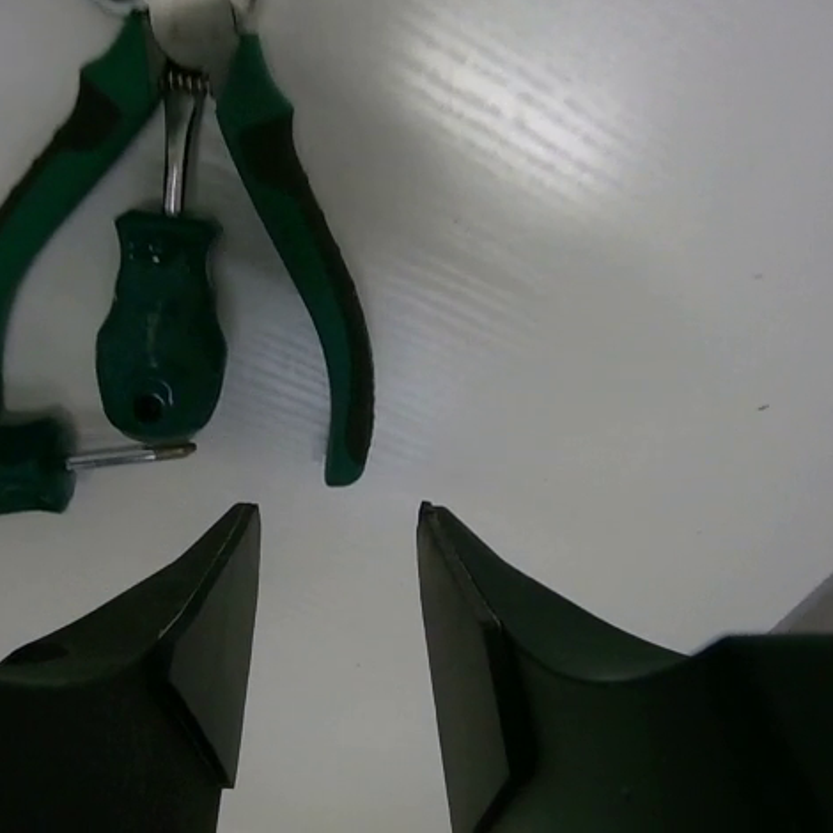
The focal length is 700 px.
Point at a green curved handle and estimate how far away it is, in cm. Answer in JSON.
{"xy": [256, 114], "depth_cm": 15.5}
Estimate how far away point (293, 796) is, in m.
0.307
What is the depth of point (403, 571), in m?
0.244
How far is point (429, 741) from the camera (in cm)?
29.0
